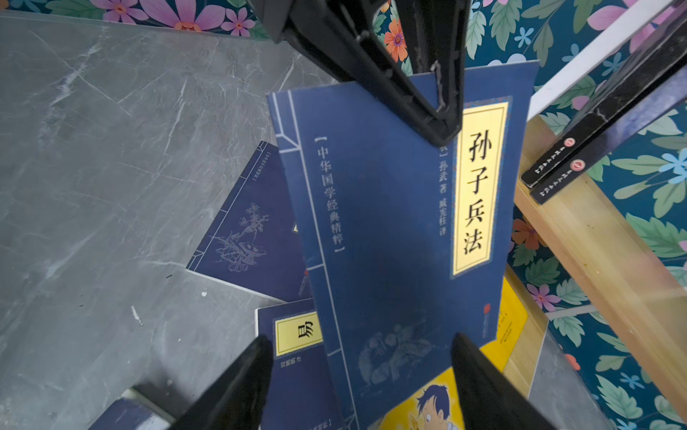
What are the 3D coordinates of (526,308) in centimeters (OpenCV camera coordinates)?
(28.1, 15.9, 40.8)

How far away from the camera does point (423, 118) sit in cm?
10.5

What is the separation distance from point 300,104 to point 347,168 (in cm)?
3.0

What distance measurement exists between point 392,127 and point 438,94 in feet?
0.083

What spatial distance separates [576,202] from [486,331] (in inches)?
7.00

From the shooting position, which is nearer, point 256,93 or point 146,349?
point 146,349

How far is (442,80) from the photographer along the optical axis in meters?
0.105

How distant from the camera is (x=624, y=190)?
0.378m

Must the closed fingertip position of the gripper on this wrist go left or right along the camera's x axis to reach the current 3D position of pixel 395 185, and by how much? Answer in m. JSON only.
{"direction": "right", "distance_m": 0.018}

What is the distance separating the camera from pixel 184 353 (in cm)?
22.0

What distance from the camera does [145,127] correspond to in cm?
28.8

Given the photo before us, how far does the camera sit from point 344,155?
0.101 meters

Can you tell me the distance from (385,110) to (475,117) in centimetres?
5.1

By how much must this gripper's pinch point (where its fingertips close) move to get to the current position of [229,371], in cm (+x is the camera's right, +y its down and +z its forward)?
(-3.7, -0.6, -2.4)

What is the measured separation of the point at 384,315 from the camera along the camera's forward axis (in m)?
0.136

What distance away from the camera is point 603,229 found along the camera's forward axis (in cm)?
26.2

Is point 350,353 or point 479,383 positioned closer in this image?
point 479,383

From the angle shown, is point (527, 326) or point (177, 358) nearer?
point (177, 358)

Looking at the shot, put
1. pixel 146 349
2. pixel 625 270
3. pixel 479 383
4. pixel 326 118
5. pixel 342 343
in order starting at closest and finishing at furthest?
pixel 479 383 < pixel 326 118 < pixel 342 343 < pixel 146 349 < pixel 625 270

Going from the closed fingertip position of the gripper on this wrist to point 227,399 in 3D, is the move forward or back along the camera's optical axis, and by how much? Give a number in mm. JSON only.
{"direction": "back", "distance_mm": 33}

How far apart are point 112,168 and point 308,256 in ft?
0.941

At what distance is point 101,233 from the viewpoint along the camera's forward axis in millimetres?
229

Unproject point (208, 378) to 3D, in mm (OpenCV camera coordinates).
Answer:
(-138, 146, 220)

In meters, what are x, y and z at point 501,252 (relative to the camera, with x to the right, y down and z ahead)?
(0.097, 0.029, 0.166)

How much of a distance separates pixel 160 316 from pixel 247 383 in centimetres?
22.1

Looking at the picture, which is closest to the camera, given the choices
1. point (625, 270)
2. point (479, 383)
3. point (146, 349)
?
point (479, 383)

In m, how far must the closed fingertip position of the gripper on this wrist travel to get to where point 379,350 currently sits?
0.057
